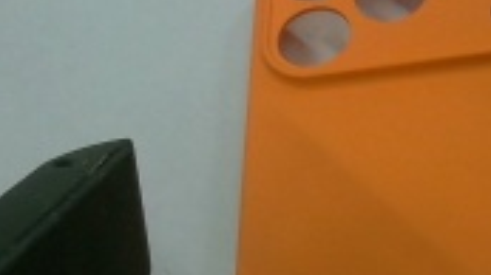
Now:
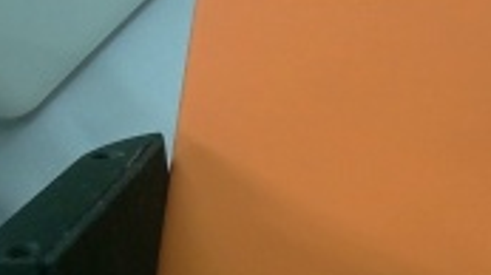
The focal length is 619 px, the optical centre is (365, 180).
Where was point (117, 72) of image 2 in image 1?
out of view
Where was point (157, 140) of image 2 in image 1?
on the gripper
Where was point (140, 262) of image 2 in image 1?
on the gripper
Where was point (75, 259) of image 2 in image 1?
on the gripper
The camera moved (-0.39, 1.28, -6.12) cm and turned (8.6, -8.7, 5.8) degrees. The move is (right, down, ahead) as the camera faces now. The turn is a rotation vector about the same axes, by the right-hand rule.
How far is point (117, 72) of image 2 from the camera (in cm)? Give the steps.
Match in image 1: out of view, so can't triangulate
Depth by eye ≈ 30.2 cm
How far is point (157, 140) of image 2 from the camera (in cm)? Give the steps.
Match in image 1: it moves with the camera, so can't triangulate
Depth by eye ≈ 8.9 cm
